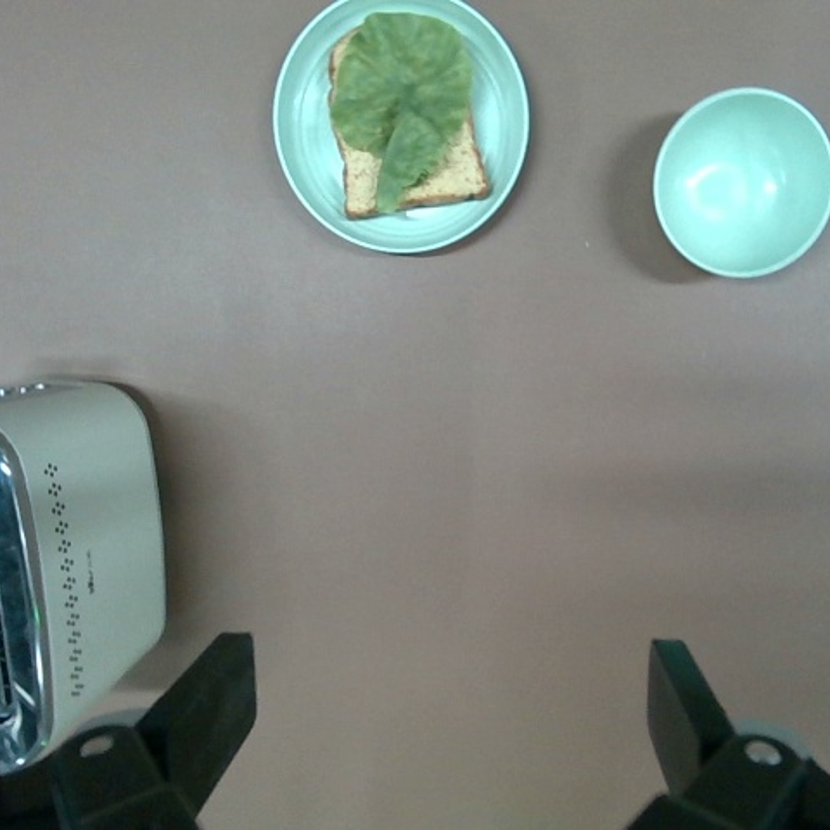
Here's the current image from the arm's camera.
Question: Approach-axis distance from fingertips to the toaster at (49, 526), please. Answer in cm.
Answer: 27.1cm.

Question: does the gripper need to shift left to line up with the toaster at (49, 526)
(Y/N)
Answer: Y

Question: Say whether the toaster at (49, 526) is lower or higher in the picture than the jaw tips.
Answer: Higher.

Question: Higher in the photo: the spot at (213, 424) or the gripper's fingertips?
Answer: The spot at (213, 424).

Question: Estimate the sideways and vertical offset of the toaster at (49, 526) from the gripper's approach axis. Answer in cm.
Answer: Left 28.3cm / down 3.0cm.

